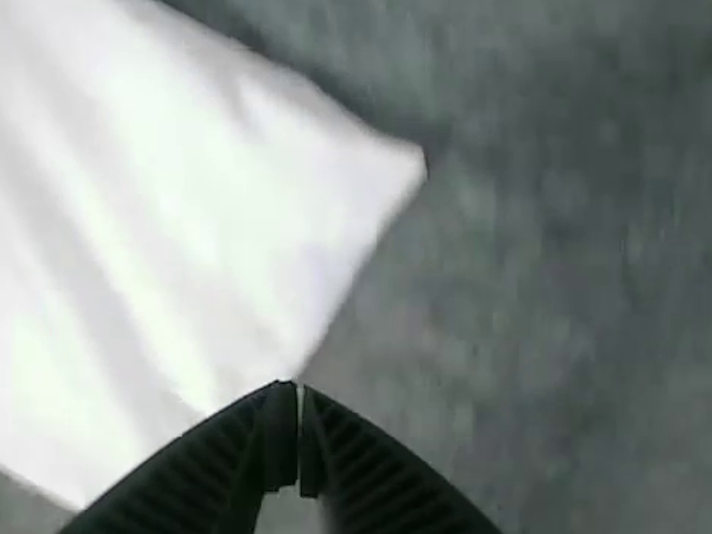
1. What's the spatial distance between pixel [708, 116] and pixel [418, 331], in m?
0.114 m
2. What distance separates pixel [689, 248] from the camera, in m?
0.230 m
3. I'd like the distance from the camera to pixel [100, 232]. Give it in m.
0.218 m
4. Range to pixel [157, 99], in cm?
21.0 cm
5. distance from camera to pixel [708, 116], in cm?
22.1 cm
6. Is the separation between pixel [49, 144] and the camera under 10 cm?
No
